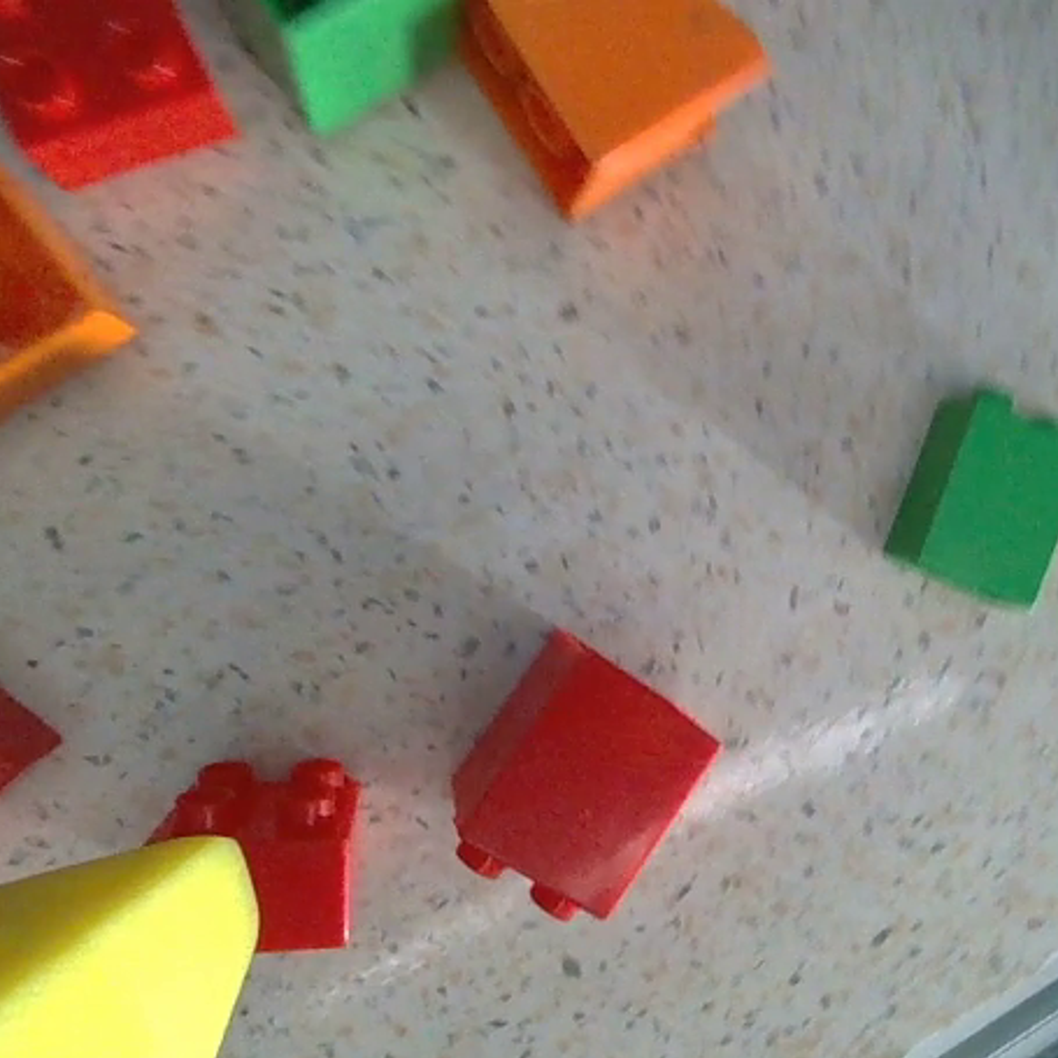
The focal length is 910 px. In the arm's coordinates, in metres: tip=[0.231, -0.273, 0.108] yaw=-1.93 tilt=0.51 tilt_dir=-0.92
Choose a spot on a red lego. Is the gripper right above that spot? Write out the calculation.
Red lego: at (584, 766)
Spot straight below the gripper: (567, 737)
Offset right in the image: about 0.003 m
Offset up in the image: about -0.005 m
Image right, in the arm's axes = (cos(yaw), sin(yaw)) = (cos(-1.93), sin(-1.93)) = (-0.352, -0.936)
Image up, in the arm's axes = (-sin(yaw), cos(yaw)) = (0.936, -0.352)
Move = offset right * image right + offset up * image up = 0.003 * (-0.352, -0.936) + (-0.005) * (0.936, -0.352) = (-0.006, -0.001) m
New position = tip + move = (0.231, -0.273) + (-0.006, -0.001) = (0.225, -0.274) m
Length of the move = sqrt((-0.006)^2 + (-0.001)^2) = 0.006 m
Lined up (within 0.02 m)? 0.006 < 0.02, so yes
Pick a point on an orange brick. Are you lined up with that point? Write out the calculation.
Orange brick: at (12, 312)
Spot straight below the gripper: (567, 737)
Offset right in the image: about -0.086 m
Offset up in the image: about 0.070 m
Image right, in the arm's axes = (cos(yaw), sin(yaw)) = (cos(-1.93), sin(-1.93)) = (-0.352, -0.936)
Image up, in the arm's axes = (-sin(yaw), cos(yaw)) = (0.936, -0.352)
Move = offset right * image right + offset up * image up = -0.086 * (-0.352, -0.936) + 0.070 * (0.936, -0.352) = (0.096, 0.056) m
New position = tip + move = (0.231, -0.273) + (0.096, 0.056) = (0.327, -0.217) m
Length of the move = sqrt(0.096^2 + 0.056^2) = 0.111 m
Lined up (within 0.02 m)? 0.111 >= 0.02, so no
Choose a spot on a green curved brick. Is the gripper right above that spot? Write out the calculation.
Green curved brick: at (994, 482)
Spot straight below the gripper: (567, 737)
Offset right in the image: about 0.094 m
Offset up in the image: about 0.046 m
Image right, in the arm's axes = (cos(yaw), sin(yaw)) = (cos(-1.93), sin(-1.93)) = (-0.352, -0.936)
Image up, in the arm's axes = (-sin(yaw), cos(yaw)) = (0.936, -0.352)
Move = offset right * image right + offset up * image up = 0.094 * (-0.352, -0.936) + 0.046 * (0.936, -0.352) = (0.010, -0.104) m
New position = tip + move = (0.231, -0.273) + (0.010, -0.104) = (0.241, -0.377) m
Length of the move = sqrt(0.010^2 + (-0.104)^2) = 0.104 m
Lined up (within 0.02 m)? 0.104 >= 0.02, so no
